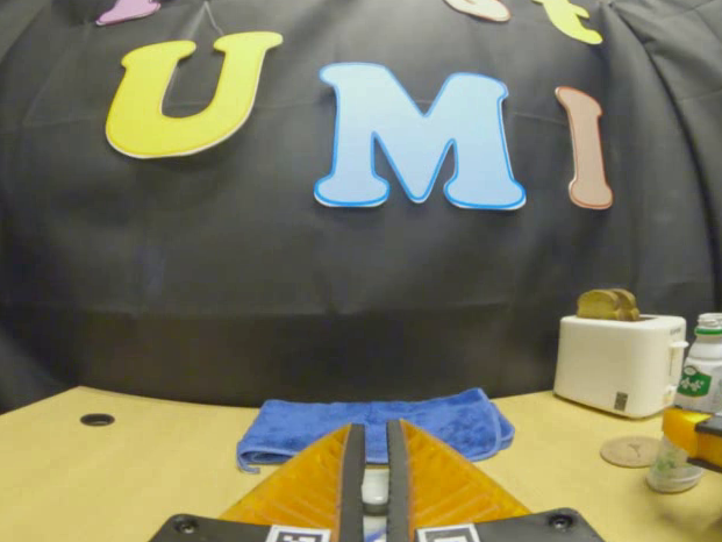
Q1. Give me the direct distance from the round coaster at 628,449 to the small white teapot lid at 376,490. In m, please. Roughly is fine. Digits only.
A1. 0.45

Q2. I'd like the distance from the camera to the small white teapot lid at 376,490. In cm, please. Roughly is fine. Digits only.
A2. 8

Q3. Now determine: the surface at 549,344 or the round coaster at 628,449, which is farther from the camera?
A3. surface at 549,344

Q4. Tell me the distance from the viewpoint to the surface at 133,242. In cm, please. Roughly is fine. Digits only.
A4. 53

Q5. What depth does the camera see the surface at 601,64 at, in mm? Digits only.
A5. 677

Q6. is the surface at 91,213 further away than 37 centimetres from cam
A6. Yep

